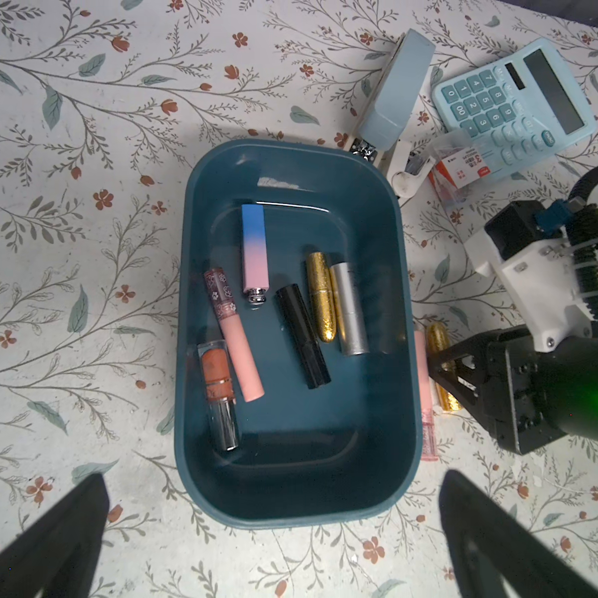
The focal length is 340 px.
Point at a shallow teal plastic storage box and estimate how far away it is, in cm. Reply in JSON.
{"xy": [322, 464], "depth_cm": 26.9}
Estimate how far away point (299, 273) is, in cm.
30.2
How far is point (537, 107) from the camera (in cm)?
37.3
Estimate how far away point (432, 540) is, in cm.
28.0
